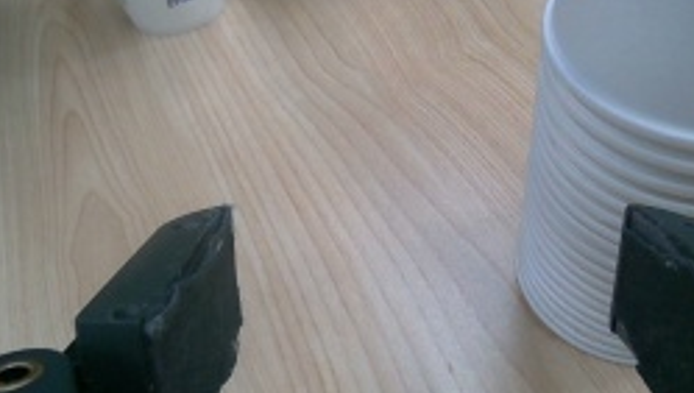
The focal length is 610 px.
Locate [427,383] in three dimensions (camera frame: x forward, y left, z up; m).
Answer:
(0.186, -0.025, -0.058)

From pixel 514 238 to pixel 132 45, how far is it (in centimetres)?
22.7

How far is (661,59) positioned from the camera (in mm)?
104

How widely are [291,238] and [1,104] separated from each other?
0.185 m

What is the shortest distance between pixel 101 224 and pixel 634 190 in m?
0.204

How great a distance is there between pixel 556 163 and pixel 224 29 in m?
0.230

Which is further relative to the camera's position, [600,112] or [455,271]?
[455,271]

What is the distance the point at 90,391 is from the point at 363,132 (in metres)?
0.201

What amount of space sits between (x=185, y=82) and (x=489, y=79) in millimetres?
145

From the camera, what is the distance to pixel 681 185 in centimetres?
11.7

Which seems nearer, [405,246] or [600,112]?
[600,112]

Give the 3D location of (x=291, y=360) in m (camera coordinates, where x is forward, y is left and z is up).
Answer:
(0.198, 0.018, -0.054)

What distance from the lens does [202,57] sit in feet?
1.023

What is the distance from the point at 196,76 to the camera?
0.301 m

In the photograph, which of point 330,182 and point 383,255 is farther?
point 330,182

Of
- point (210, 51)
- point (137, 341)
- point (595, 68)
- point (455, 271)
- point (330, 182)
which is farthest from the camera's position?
point (210, 51)

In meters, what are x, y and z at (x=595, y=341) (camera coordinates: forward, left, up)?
(0.175, -0.074, -0.043)

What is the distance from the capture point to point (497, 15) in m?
0.296

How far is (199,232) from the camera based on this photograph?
89 millimetres

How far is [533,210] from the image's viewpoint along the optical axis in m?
0.168

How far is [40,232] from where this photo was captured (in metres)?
0.253

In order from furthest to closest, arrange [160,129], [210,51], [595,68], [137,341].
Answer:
[210,51] > [160,129] > [595,68] > [137,341]

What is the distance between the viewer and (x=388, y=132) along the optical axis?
0.843 feet
